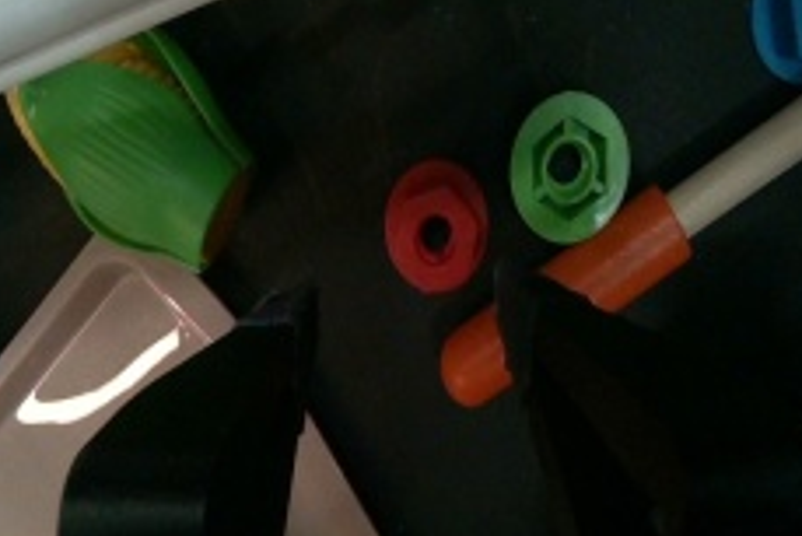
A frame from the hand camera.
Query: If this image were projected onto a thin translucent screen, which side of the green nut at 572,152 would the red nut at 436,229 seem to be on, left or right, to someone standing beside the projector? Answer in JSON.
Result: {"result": "left"}
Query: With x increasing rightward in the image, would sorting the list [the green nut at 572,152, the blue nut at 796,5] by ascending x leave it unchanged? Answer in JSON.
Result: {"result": "yes"}
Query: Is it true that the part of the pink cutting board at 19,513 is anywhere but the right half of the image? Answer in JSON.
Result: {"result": "yes"}
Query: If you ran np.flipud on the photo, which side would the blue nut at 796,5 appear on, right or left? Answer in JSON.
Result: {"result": "right"}
